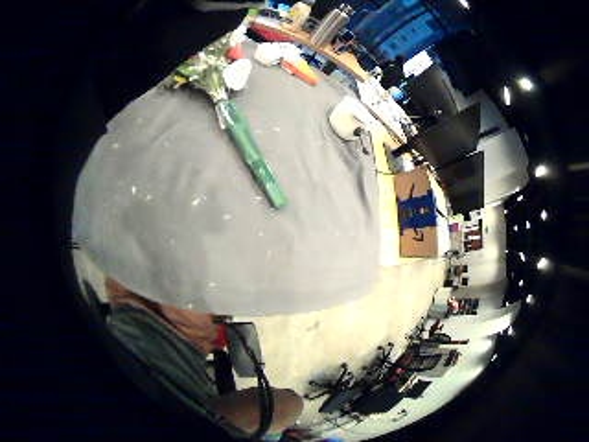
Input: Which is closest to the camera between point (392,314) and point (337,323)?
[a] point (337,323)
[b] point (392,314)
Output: [a] point (337,323)
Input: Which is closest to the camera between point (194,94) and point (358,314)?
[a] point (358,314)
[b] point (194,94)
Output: [b] point (194,94)
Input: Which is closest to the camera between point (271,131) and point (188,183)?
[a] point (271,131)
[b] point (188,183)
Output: [b] point (188,183)
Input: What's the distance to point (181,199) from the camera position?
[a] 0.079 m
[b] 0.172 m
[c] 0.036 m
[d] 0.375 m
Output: [b] 0.172 m
